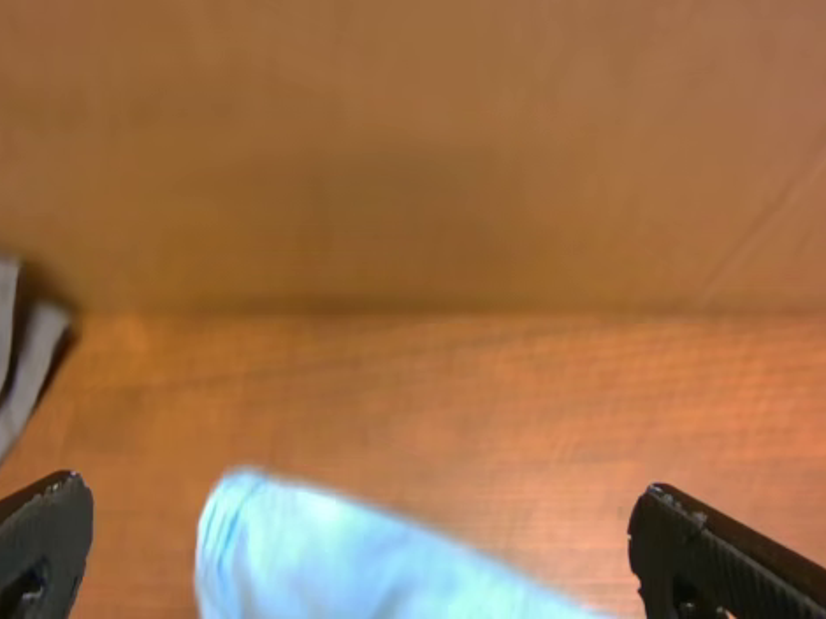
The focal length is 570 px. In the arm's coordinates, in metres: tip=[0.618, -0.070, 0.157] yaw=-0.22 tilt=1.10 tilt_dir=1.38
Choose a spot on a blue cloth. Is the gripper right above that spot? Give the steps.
Blue cloth: pixel (306, 554)
Where the gripper would land: below the image
Offset right in the image ≈ -0.032 m
Offset up in the image ≈ 0.029 m
Image right, in the arm's axes = (cos(yaw), sin(yaw)) = (cos(-0.22), sin(-0.22)) = (0.976, -0.218)
Image up, in the arm's axes = (-sin(yaw), cos(yaw)) = (0.218, 0.976)
Move = offset right · image right + offset up · image up = -0.032 · (0.976, -0.218) + 0.029 · (0.218, 0.976) = (-0.025, 0.035) m
Target = tip + move = (0.618, -0.070) + (-0.025, 0.035) = (0.593, -0.035) m
Distance to move = √((-0.025)² + 0.035²) = 0.043 m
Lined up (within 0.02 m)? 0.043 ≥ 0.02, so no
